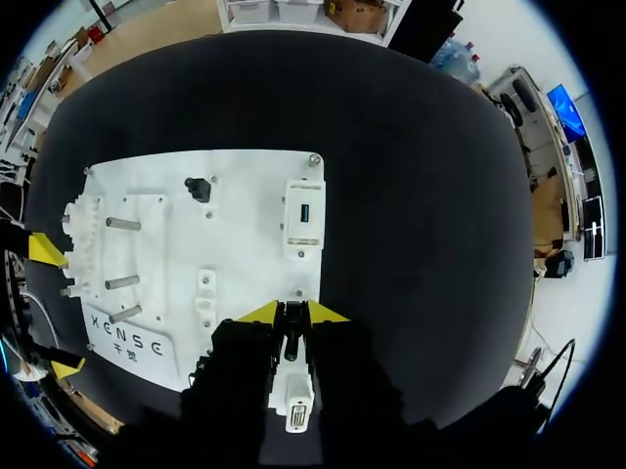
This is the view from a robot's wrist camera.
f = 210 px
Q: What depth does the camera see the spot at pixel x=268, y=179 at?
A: roughly 0.168 m
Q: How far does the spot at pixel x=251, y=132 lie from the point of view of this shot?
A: roughly 0.177 m
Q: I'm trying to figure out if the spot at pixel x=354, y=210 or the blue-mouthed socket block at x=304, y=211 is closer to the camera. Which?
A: the blue-mouthed socket block at x=304, y=211
